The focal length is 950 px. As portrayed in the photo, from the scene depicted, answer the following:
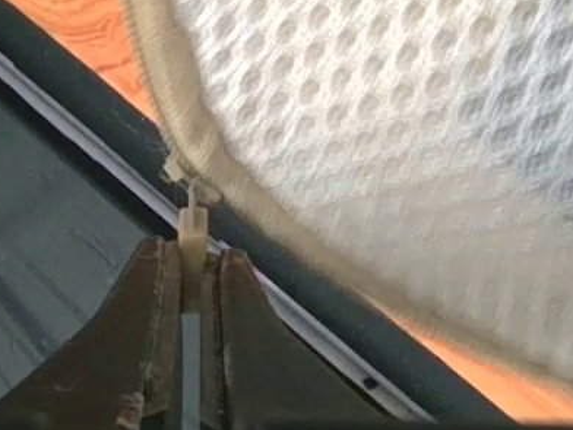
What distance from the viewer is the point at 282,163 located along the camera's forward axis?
5.07 inches

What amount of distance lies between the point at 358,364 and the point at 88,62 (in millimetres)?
113

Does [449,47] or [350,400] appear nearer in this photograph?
[350,400]

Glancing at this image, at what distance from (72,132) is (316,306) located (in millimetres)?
91

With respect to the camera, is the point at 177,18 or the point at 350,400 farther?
the point at 177,18

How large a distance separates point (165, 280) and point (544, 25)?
0.058 metres

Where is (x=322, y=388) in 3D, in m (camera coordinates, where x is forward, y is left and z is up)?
(0.092, -0.003, -0.016)

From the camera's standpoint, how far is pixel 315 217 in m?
0.132

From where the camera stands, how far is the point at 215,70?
0.409 feet

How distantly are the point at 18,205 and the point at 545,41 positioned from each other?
0.215 meters

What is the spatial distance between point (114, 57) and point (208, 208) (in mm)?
135

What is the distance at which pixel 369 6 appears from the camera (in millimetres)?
115

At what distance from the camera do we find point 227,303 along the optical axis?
0.386ft

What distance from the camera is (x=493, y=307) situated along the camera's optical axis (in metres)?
0.130

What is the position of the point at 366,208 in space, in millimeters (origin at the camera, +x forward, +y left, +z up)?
(129, -10, 1)

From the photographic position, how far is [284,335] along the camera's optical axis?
0.350 ft

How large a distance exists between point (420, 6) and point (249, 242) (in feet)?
0.488

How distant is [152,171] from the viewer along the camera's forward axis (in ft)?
0.876

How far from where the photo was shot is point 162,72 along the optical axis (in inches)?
4.96

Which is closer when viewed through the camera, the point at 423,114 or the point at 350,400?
the point at 350,400

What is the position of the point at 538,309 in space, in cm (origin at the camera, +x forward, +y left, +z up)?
(12.7, -3.2, -1.2)
